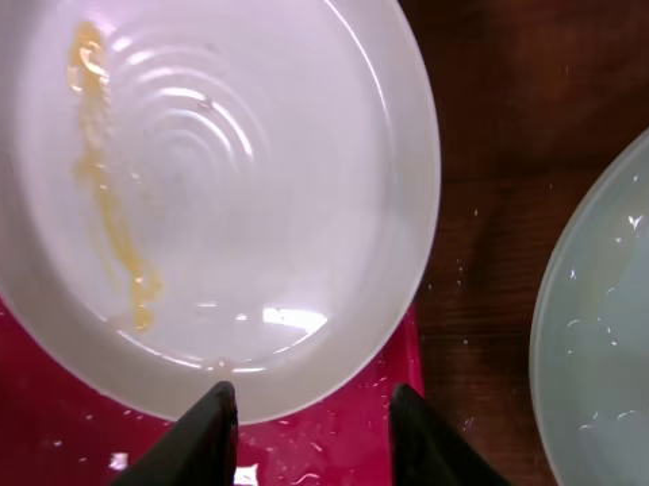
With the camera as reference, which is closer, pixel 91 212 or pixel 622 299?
pixel 622 299

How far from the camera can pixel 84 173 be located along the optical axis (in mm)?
178

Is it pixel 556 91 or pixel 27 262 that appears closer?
pixel 556 91

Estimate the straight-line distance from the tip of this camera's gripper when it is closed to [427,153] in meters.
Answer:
0.076

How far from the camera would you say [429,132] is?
0.415 ft

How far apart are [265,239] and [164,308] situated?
54mm

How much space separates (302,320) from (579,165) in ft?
0.357

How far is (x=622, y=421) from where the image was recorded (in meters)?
0.146

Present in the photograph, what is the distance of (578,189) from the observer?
0.149 meters

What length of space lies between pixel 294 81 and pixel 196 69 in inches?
1.54

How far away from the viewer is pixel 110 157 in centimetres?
17.5

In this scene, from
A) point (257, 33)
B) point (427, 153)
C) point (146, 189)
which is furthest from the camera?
point (146, 189)

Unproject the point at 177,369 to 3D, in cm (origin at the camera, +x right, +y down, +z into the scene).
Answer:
(-5.9, 5.1, 17.3)

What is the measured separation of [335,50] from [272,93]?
0.029 metres

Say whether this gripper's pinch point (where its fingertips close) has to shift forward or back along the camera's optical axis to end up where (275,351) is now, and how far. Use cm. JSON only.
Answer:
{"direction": "forward", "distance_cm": 6.9}

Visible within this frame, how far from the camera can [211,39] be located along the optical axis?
15.8 cm

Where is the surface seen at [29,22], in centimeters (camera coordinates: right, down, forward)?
(-11.0, -8.2, 15.8)

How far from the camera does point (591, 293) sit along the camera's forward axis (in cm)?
14.1

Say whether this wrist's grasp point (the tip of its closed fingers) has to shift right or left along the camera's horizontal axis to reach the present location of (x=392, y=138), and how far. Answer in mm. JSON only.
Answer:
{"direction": "right", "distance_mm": 24}

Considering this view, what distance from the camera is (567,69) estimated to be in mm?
146

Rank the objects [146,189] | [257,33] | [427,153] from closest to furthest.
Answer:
[427,153] → [257,33] → [146,189]

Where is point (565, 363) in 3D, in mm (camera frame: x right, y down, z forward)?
(77, 39, 142)

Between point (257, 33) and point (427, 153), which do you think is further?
point (257, 33)

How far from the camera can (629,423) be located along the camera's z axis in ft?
0.478

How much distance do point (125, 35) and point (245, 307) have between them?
11.3cm

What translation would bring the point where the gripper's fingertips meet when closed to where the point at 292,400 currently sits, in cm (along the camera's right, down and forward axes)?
(-0.8, 2.0, 5.7)

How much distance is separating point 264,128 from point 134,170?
0.058 meters
